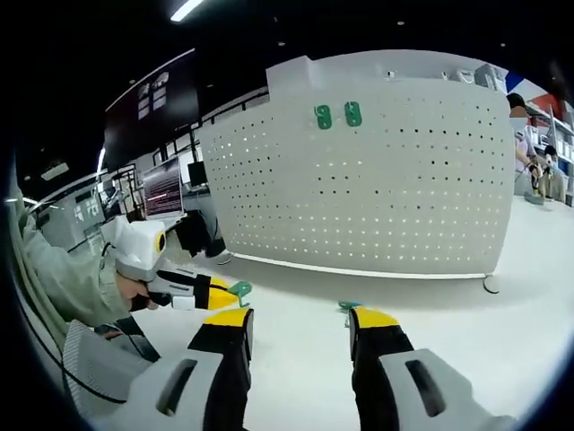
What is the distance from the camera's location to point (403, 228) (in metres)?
0.31

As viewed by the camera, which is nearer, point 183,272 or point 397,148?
point 183,272

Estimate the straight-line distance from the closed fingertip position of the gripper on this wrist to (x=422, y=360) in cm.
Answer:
9.0

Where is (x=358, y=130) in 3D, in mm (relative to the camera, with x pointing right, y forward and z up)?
(100, 279, 149)

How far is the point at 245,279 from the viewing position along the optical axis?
1.394 ft

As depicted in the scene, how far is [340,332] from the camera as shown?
0.25 m

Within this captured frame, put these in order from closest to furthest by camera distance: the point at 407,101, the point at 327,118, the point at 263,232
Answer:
the point at 407,101 → the point at 327,118 → the point at 263,232

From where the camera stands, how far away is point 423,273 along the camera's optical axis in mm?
317

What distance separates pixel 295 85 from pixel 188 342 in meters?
3.06

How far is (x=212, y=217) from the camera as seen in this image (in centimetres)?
248.1

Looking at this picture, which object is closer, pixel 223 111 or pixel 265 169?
pixel 265 169

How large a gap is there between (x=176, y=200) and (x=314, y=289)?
62.6cm

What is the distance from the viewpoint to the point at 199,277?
0.24 metres

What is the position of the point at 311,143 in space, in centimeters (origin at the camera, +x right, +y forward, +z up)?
(2.4, 32.1, 13.9)

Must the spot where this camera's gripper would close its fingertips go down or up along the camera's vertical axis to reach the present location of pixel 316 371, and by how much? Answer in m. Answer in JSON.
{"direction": "down", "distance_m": 0.146}

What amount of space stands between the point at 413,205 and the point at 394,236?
0.228 feet

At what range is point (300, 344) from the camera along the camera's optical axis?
24.5 centimetres

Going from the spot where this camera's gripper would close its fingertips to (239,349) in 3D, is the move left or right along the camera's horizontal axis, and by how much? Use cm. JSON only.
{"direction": "left", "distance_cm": 3.4}

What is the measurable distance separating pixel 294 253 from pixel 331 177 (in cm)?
19.8

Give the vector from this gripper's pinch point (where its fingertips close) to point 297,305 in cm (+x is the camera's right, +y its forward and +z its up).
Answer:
(-1.3, 20.0, -10.1)

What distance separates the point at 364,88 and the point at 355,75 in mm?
2725

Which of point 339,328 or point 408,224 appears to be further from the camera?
point 408,224

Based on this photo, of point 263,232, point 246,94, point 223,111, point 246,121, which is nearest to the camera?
point 246,121

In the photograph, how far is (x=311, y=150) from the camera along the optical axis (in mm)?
327

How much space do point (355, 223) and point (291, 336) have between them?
22.9cm

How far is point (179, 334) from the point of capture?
26.3cm

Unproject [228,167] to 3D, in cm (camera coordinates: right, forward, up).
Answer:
(-16.9, 42.7, 12.9)
